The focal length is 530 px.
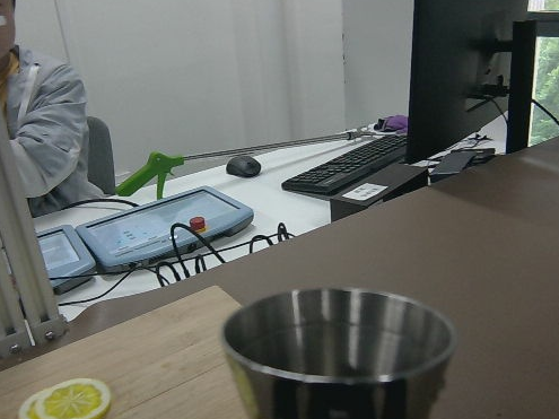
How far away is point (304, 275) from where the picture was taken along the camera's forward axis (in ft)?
2.084

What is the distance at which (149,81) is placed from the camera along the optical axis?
258.0cm

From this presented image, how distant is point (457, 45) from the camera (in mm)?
902

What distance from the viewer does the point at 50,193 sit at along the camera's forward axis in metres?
1.214

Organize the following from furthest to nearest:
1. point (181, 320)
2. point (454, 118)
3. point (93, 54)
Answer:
point (93, 54) → point (454, 118) → point (181, 320)

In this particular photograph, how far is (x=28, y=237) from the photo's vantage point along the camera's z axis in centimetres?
51.2

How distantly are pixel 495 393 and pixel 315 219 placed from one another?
0.635 meters

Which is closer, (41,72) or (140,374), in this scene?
(140,374)

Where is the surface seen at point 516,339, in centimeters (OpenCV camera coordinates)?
(22.2, 12.2, 48.6)

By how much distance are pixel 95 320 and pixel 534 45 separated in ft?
2.910

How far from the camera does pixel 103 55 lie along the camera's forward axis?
2.430 metres

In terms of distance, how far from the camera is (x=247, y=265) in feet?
2.199

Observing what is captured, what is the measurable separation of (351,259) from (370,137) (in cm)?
95.7

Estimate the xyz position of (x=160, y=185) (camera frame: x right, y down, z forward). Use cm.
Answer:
(-27.0, -5.4, 120.4)

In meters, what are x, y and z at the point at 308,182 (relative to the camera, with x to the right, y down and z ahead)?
(0.066, -0.061, 1.181)

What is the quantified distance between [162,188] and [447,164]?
2.080ft

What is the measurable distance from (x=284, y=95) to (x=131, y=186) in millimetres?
1677

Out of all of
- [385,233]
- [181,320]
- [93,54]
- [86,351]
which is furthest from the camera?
[93,54]

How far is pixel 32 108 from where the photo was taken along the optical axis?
116.0 cm

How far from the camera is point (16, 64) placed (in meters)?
1.215

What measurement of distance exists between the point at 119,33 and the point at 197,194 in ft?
5.240

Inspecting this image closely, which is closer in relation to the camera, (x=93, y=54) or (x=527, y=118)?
(x=527, y=118)

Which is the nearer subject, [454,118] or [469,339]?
[469,339]
